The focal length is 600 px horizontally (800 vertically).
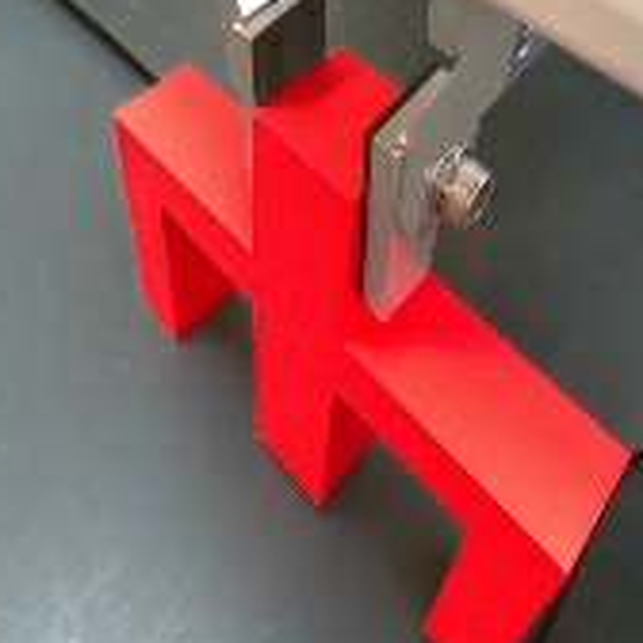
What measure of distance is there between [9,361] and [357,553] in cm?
13.6

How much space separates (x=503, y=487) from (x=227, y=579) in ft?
0.32

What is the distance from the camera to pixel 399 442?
0.475 ft

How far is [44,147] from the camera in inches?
10.50

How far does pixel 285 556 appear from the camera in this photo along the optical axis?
192mm

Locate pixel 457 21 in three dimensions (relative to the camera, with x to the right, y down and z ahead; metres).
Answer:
(0.025, -0.041, 0.110)

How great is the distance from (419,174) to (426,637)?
0.12 metres

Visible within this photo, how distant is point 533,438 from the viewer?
0.14 m

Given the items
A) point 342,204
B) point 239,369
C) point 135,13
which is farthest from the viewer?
point 135,13

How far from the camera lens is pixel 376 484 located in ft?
0.68

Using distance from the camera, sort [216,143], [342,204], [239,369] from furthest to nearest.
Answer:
1. [239,369]
2. [216,143]
3. [342,204]

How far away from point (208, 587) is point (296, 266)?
8.9 cm

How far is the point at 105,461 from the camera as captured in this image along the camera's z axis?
7.91 inches

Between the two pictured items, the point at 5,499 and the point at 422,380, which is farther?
the point at 5,499

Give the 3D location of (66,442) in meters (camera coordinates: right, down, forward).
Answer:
(-0.088, 0.031, 0.203)

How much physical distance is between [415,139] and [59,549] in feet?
0.49

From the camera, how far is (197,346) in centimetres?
22.6

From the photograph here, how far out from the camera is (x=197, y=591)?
0.604ft

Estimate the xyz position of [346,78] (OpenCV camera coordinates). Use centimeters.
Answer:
(0.6, -4.2, 14.1)

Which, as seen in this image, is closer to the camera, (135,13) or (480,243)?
(480,243)

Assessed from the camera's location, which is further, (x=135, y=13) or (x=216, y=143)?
(x=135, y=13)

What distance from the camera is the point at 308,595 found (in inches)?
7.38

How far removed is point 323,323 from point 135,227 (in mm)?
92
